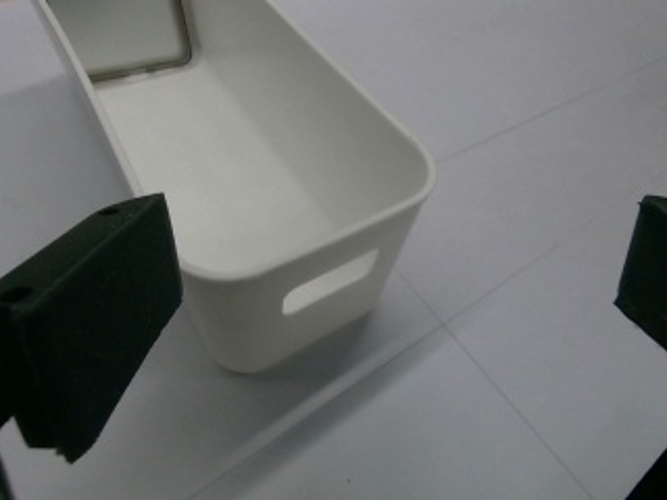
Query: What's the range from the camera to the bin at (240,167)?
a: 10.2 centimetres
b: 17.0 centimetres
c: 28.1 centimetres
d: 6.2 centimetres
Result: c: 28.1 centimetres
Query: What's the range from the camera to the spot at (509,263)?
a: 25.7 centimetres
b: 45.2 centimetres
Result: a: 25.7 centimetres
Query: What's the range from the camera to the spot at (188,130)?
a: 15.3 centimetres
b: 57.6 centimetres
c: 29.7 centimetres
Result: c: 29.7 centimetres
Query: What's the range from the camera to the spot at (99,459)?
a: 18.5 centimetres
b: 37.2 centimetres
Result: a: 18.5 centimetres
